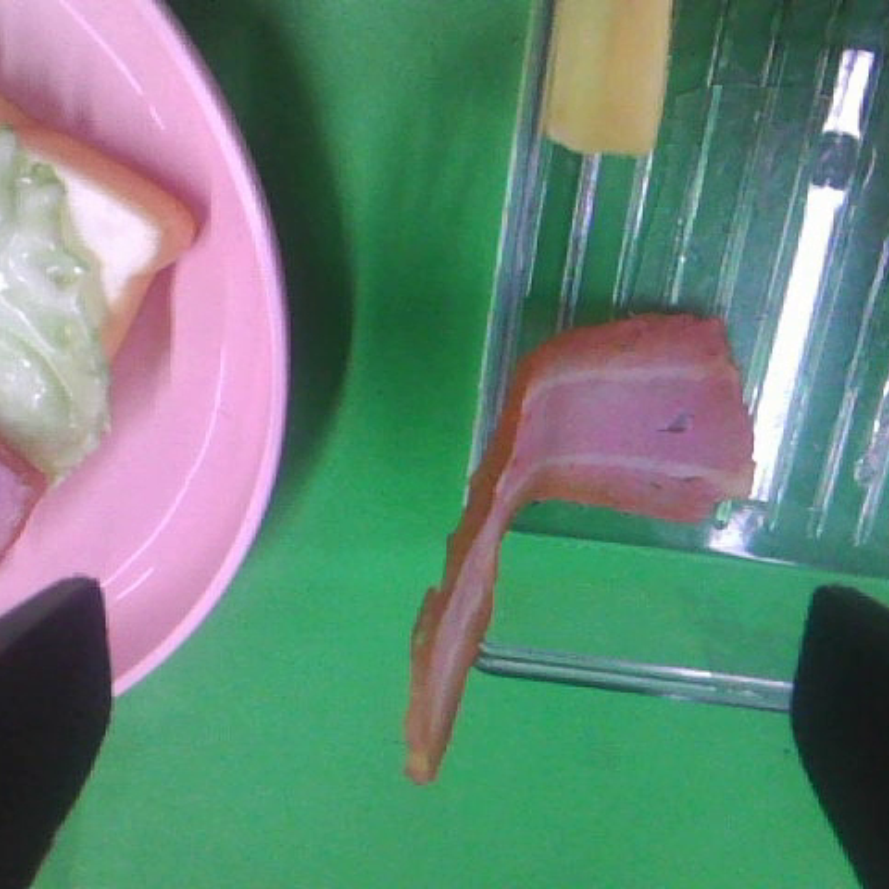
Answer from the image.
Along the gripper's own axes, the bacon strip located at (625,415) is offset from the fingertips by 38 millimetres right, 0 millimetres up and 84 millimetres forward.
